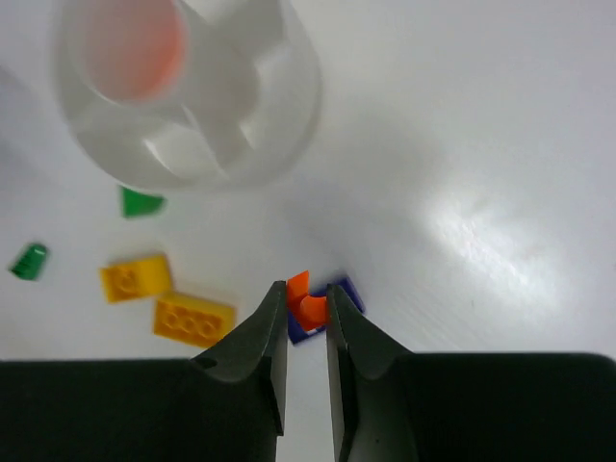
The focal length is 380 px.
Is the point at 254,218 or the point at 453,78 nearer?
the point at 453,78

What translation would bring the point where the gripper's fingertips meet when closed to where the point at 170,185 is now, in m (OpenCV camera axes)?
(-0.085, -0.052, 0.080)

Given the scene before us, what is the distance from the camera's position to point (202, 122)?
207mm

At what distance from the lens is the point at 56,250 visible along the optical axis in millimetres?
352

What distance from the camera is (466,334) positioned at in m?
0.28

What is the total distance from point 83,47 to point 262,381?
0.693 feet

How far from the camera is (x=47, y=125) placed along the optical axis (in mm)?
337

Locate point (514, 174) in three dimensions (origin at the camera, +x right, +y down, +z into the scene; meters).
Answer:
(0.136, -0.042, 0.257)

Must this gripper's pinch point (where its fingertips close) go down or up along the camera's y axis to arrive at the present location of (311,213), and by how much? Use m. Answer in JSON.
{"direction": "up", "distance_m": 0.039}

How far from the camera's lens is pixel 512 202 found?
0.26 metres

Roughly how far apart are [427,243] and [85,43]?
0.788 feet

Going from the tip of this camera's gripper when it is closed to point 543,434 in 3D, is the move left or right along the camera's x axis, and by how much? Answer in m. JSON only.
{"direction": "right", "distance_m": 0.021}

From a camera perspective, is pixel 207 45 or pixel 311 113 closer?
pixel 207 45

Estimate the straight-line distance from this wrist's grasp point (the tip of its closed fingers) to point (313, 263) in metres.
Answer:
0.15

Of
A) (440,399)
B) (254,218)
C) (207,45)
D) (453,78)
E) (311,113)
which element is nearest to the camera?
(440,399)

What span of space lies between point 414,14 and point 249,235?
200mm

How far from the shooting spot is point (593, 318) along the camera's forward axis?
0.840ft

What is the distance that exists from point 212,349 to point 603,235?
10.70 inches

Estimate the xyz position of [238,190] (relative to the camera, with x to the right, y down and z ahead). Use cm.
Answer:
(-6.2, -3.7, 30.4)

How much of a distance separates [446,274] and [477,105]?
0.12 meters

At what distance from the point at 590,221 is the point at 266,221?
22.8 cm

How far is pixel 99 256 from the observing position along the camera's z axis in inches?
13.44

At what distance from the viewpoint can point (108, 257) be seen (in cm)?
34.0

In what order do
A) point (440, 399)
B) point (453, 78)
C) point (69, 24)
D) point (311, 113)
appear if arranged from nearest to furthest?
point (440, 399) < point (69, 24) < point (453, 78) < point (311, 113)

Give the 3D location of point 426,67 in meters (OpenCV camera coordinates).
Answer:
(0.078, -0.117, 0.261)

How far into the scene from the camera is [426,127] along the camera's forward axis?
0.873 feet

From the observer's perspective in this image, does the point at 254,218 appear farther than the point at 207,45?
Yes
